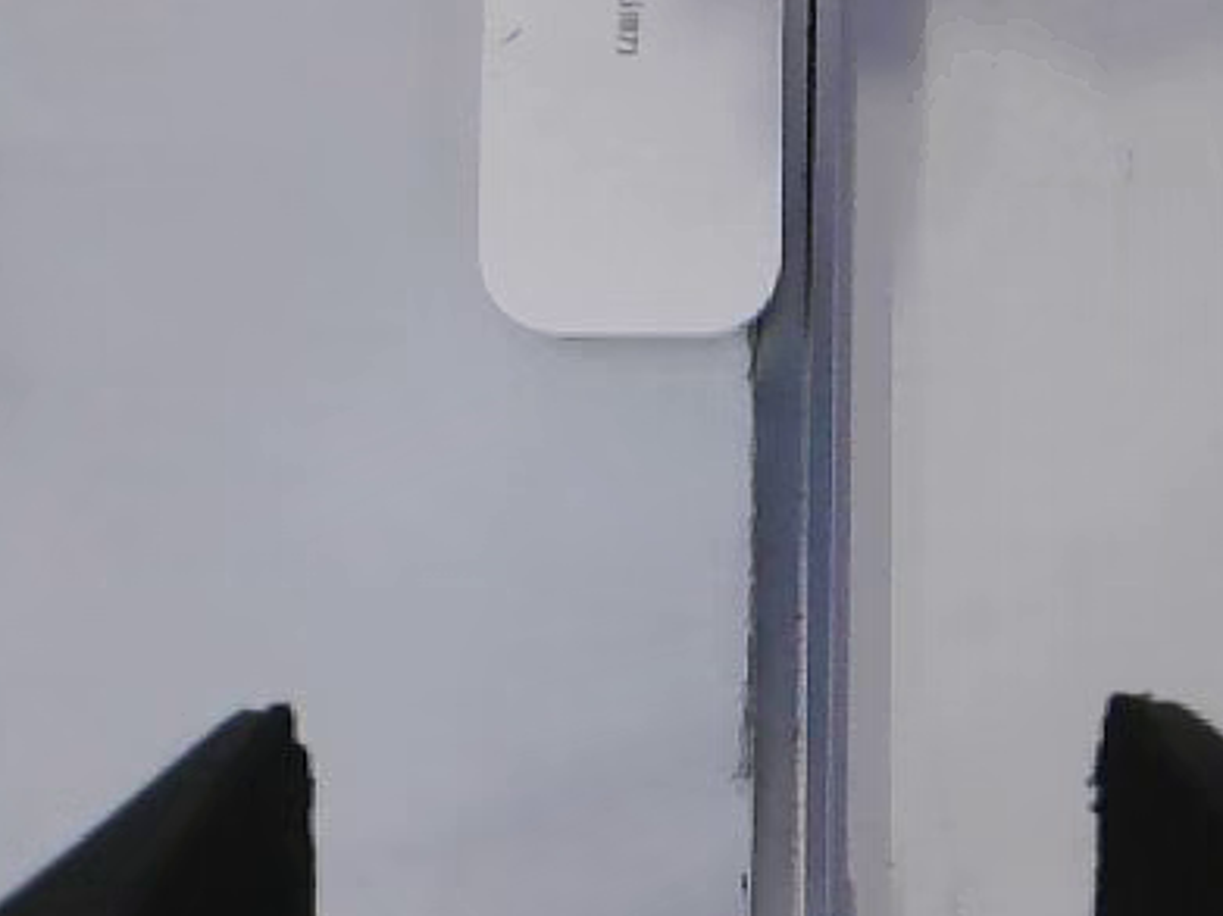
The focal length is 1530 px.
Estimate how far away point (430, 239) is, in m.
0.338
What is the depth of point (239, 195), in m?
0.343
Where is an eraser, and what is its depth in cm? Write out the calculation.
Position in the image: (636, 70)
Edges: (484, 56), (781, 66)
Size in the image = sqrt((781 - 484)**2 + (66 - 56)**2) = 297 px
Actual size ~ 6.0 cm
Distance = focal length * actual size / size in the image = 1530 * 6.0 / 297 = 30.9 cm
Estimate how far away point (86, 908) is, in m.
0.088
